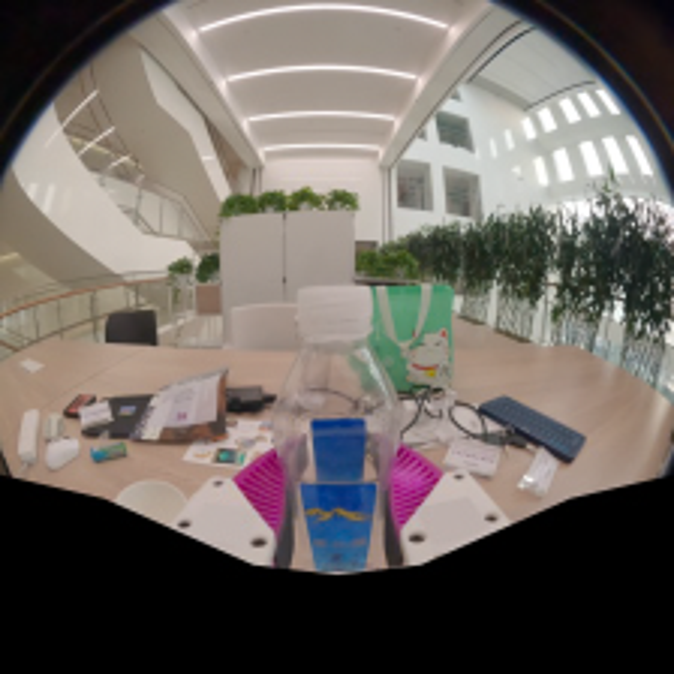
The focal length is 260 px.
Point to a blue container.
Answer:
(338,507)

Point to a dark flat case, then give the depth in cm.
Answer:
(534, 428), 40.0 cm

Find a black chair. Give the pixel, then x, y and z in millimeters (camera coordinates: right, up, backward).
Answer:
(130,326), at (-1334, 58, -1288)

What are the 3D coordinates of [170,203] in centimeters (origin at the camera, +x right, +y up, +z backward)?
(-340.4, 267.3, -395.7)

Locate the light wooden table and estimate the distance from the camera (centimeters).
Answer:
[182, 356], 87.3 centimeters

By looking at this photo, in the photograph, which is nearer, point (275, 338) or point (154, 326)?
point (275, 338)

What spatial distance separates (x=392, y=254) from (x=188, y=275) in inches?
98.06

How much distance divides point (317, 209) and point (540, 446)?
9.843ft

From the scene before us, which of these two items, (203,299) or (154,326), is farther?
(203,299)

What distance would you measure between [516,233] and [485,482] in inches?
118.03

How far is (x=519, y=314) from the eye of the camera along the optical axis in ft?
8.45

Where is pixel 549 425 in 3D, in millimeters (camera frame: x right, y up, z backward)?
(452, -194, -396)

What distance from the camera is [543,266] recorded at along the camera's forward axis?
2.04m

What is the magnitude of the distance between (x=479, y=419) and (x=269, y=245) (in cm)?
269.2

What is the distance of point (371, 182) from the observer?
22.884 feet

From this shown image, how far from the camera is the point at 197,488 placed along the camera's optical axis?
28.8cm

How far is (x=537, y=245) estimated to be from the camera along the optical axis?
2038 mm

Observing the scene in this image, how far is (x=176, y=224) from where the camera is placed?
431.7cm

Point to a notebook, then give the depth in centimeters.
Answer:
[176, 401], 50.4 centimeters

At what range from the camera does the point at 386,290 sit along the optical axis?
581 millimetres

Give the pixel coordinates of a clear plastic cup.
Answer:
(332, 356)

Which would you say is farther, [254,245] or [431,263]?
[431,263]

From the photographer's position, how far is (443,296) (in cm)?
57.5
